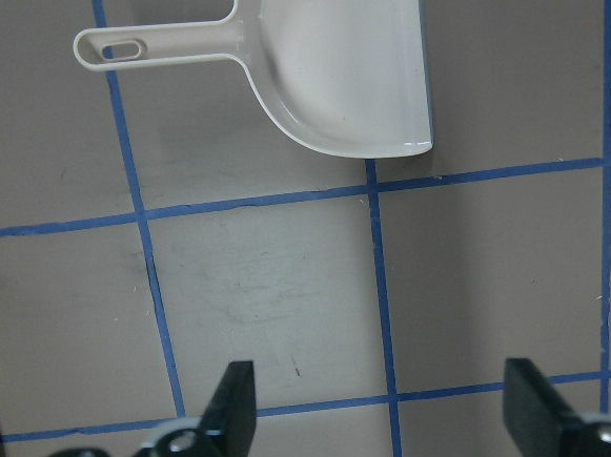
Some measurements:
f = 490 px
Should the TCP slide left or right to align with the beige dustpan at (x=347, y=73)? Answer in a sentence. In the photo, the beige dustpan at (x=347, y=73) is found to the left of the gripper.
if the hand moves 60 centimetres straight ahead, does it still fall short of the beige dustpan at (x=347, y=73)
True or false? False.
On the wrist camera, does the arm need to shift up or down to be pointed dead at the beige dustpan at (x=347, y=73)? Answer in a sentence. From the wrist cam's viewpoint, getting the tool on the beige dustpan at (x=347, y=73) means going up.
